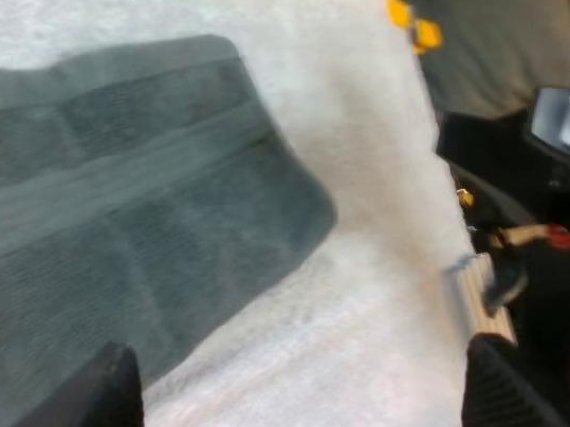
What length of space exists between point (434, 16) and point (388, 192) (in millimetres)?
846

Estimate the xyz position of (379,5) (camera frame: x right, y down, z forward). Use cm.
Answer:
(8.6, -19.0, 59.6)

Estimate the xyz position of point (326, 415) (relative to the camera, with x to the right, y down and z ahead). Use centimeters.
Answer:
(2.5, 12.3, 39.3)

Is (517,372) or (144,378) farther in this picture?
(144,378)

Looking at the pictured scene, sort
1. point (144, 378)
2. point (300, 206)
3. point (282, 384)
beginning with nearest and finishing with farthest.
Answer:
point (144, 378) < point (282, 384) < point (300, 206)

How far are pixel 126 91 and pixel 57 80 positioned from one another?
0.129 feet

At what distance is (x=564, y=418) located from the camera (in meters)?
0.075

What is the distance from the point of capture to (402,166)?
1.829ft

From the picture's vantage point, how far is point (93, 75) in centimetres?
30.9

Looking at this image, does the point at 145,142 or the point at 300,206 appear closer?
the point at 145,142

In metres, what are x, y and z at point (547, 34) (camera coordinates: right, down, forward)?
(0.458, -0.313, 1.143)

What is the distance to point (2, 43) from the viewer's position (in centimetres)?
27.4

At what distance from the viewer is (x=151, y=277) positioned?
0.308 meters

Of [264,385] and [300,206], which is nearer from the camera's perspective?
[264,385]

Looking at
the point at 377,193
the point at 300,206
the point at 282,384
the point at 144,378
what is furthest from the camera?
the point at 377,193

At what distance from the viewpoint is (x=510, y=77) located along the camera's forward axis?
46.67 inches

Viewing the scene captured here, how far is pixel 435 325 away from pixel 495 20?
2.735ft

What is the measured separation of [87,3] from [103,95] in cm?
4.7

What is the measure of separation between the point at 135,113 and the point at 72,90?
0.119 feet

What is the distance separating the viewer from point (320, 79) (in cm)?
48.0

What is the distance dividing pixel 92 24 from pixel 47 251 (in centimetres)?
11.8

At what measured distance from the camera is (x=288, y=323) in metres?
0.382

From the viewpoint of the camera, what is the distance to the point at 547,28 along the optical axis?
44.96 inches
